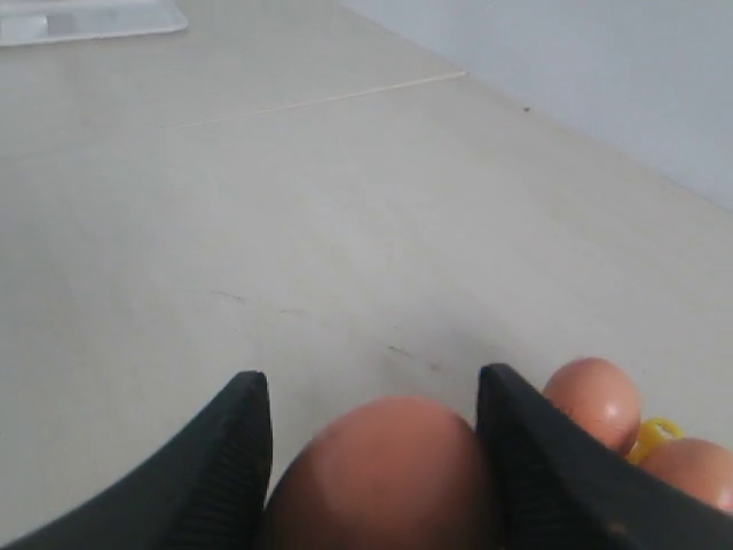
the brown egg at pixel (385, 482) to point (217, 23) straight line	86.5 centimetres
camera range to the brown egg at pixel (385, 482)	9.5 centimetres
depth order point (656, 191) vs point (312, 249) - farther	point (656, 191)
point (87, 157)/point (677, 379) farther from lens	point (87, 157)
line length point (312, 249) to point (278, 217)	5.0 centimetres
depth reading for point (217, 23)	84.2 centimetres
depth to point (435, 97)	66.8 centimetres
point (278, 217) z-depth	45.6 centimetres
